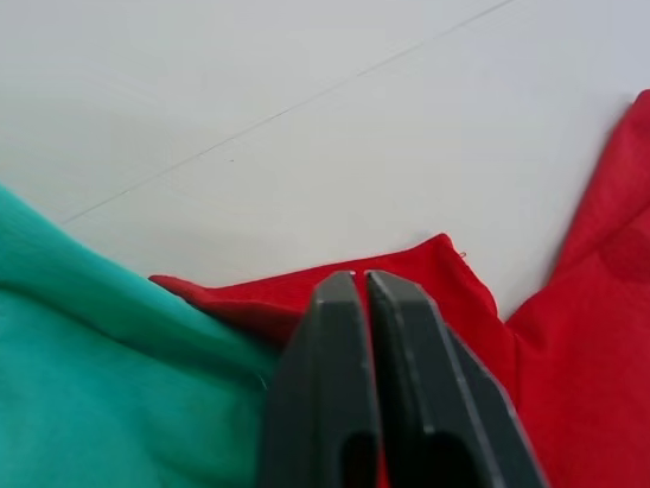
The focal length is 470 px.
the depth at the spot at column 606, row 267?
around 19.9 centimetres
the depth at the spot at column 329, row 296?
around 7.8 centimetres
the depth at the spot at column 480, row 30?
around 30.0 centimetres
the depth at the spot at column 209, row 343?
around 10.7 centimetres
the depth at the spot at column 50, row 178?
around 15.6 centimetres
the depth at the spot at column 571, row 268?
around 19.7 centimetres
